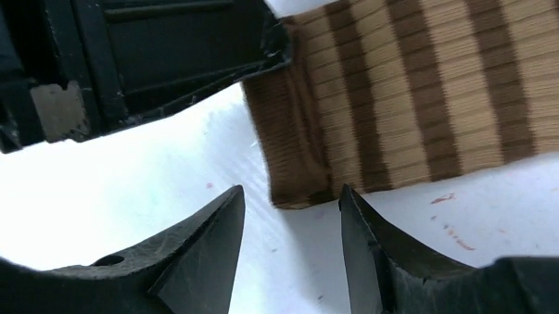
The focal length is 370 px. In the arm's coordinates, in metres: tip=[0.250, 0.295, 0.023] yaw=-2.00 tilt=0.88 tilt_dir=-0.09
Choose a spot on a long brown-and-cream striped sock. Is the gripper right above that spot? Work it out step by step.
Long brown-and-cream striped sock: pixel (448, 70)
Spot straight below the gripper: (295, 195)
Offset right in the picture: about 0.058 m
Offset up in the picture: about 0.049 m
Picture right, in the arm's axes = (cos(yaw), sin(yaw)) = (cos(-2.00), sin(-2.00)) = (-0.416, -0.909)
Picture up, in the arm's axes = (-sin(yaw), cos(yaw)) = (0.909, -0.416)
Move = offset right * picture right + offset up * picture up = 0.058 * (-0.416, -0.909) + 0.049 * (0.909, -0.416) = (0.020, -0.073) m
New position = tip + move = (0.250, 0.295) + (0.020, -0.073) = (0.270, 0.222) m
Length of the move = sqrt(0.020^2 + (-0.073)^2) = 0.076 m
Lined up (within 0.02 m)? 0.076 >= 0.02, so no
